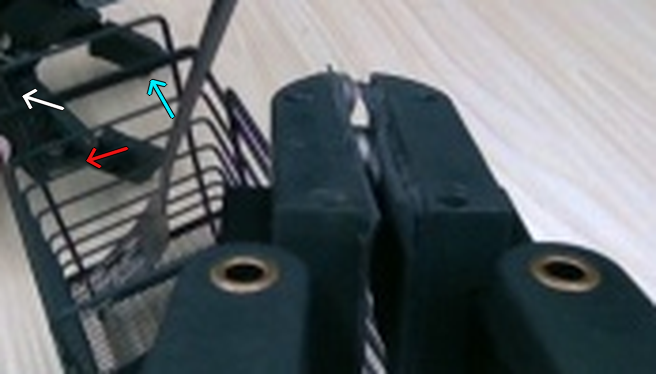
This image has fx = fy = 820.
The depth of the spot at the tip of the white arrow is 15.1 inches.
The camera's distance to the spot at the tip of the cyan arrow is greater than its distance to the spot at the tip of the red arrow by 4.3 inches.
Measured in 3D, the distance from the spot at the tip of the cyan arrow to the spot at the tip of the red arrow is 4.8 inches.
